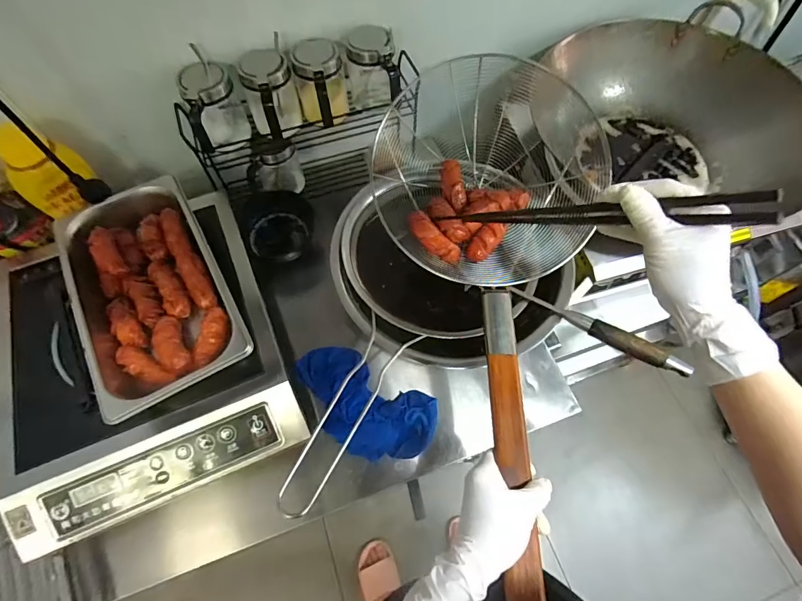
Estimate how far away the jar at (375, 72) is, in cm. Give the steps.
Opposite edges: (367, 24), (377, 106)
Physical size ≈ 12.9 cm
Size in pixels = sqrt((377 - 367)^2 + (106 - 24)^2) = 83 px
Focal length ≈ 420 px
Depth = focal length * physical size / size in pixels = 420 * 12.9 / 83 = 65.3 cm
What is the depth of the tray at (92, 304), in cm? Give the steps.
Opposite edges: (97, 204), (181, 391)
Physical size ≈ 27.9 cm
Size in pixels = sqrt((181 - 97)^2 + (391 - 204)^2) = 205 px
Depth = focal length * physical size / size in pixels = 420 * 27.9 / 205 = 57.2 cm
